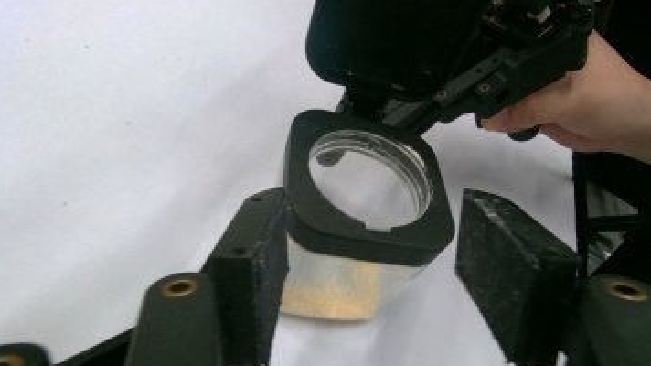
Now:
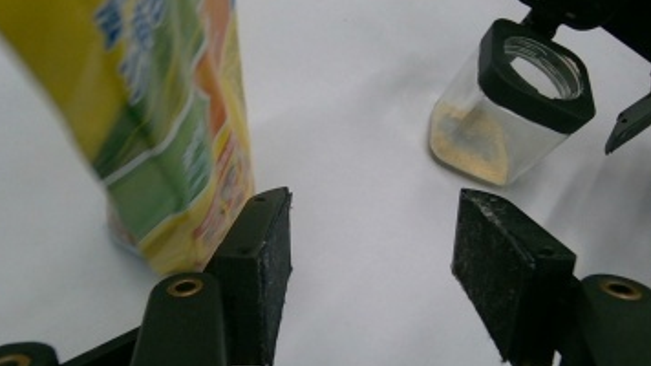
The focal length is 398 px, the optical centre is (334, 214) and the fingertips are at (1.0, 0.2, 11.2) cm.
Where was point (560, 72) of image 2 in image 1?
[404, 164]
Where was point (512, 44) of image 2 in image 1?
[332, 139]
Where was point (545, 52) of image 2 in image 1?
[378, 141]
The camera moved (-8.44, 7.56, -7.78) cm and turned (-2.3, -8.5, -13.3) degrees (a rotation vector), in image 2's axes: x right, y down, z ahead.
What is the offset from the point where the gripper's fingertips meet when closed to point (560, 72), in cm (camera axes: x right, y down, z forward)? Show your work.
Match in image 1: (404, 164)
Lens distortion: small
With the camera's turn undone = (404, 164) rotated by (2.3, 8.5, 13.3) degrees = (479, 171)
Parallax in y = 171 − 72 = 99 px
Pixels from centre = 171 − 214 = -43 px
Depth = (focal length × move down − pixels from centre × move ahead) / parallax = (398 × 7.56 − (-43) × (-7.78)) / 99 = (3008.88 − 334.54) / 99 = 2674.34 / 99 = 27.0 cm
Right of the camera ≈ 15.4 cm
Down from the camera ≈ -9.8 cm
From the fingertips = (right, down, depth) − fingertips = (15.4, -9.8, 27.0) − (1.0, 0.2, 11.2) = (14.4, -10.0, 15.8) cm
Would the fingertips close on that exact spot? no
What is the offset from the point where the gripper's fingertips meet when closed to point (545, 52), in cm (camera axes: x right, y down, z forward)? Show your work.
Match in image 1: (378, 141)
Lens distortion: small
With the camera's turn undone = (378, 141) rotated by (2.3, 8.5, 13.3) degrees = (458, 142)
Parallax in y = 142 − 52 = 90 px
Pixels from centre = 142 − 214 = -72 px
Depth = (focal length × move down − pixels from centre × move ahead) / parallax = (398 × 7.56 − (-72) × (-7.78)) / 90 = (3008.88 − 560.16) / 90 = 2448.72 / 90 = 27.2 cm
Right of the camera ≈ 14.6 cm
Down from the camera ≈ -11.2 cm
From the fingertips = (right, down, depth) − fingertips = (14.6, -11.2, 27.2) − (1.0, 0.2, 11.2) = (13.6, -11.4, 16.0) cm
Would the fingertips close on that exact spot? no
